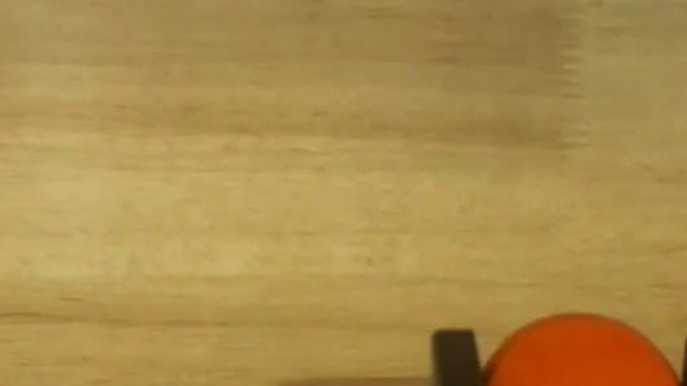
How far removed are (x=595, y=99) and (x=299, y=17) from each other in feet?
0.26

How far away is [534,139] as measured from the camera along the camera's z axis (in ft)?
0.81

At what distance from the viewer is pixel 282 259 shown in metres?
0.24

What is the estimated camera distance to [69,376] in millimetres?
242

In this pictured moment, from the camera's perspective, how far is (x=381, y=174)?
0.810ft

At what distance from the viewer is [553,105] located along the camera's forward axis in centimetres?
24.9

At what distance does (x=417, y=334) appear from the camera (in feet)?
0.80

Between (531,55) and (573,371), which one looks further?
(531,55)

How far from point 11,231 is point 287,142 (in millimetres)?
72

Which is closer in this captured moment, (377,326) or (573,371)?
(573,371)

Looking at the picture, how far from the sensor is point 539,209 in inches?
9.74

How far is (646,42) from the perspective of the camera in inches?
9.86

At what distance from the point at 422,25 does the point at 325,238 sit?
60mm

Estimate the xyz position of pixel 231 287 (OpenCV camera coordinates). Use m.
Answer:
(-0.028, 0.024, 0.244)

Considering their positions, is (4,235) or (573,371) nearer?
(573,371)

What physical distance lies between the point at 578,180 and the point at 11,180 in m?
0.14

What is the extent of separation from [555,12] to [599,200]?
0.05m

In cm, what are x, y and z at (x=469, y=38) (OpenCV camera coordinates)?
(3.3, -4.0, 24.9)

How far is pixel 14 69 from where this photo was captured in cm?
24.6

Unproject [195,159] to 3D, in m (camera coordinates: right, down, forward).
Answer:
(-0.037, -0.008, 0.246)

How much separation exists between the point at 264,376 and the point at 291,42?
0.280 feet
